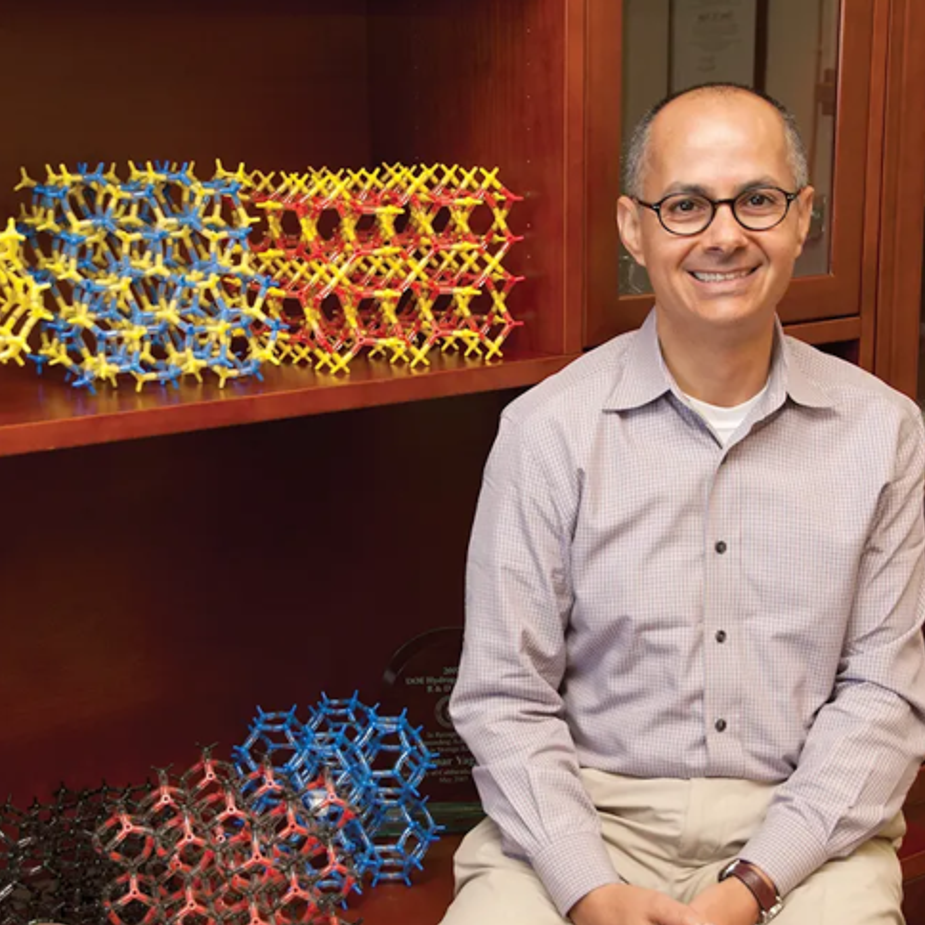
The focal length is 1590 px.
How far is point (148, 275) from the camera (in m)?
1.542
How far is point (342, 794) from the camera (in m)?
1.751
